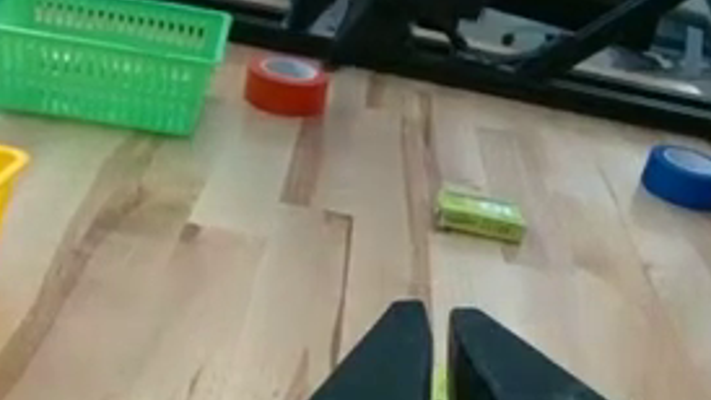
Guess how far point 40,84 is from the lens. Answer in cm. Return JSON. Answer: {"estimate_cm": 51.7}
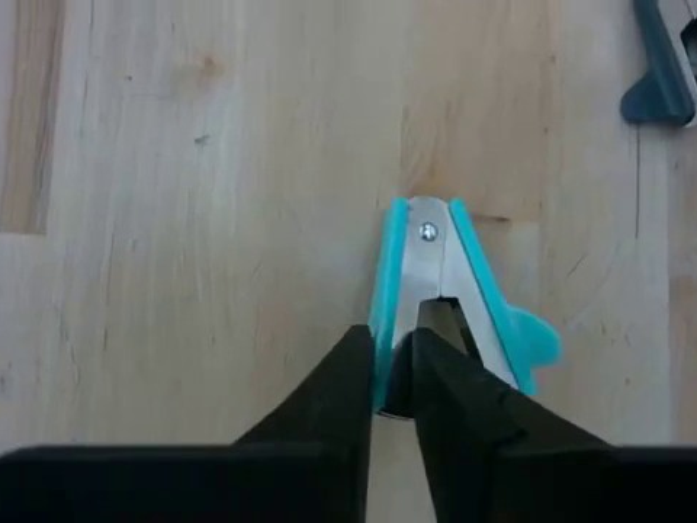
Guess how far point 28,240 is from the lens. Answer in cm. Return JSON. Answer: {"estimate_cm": 9.9}
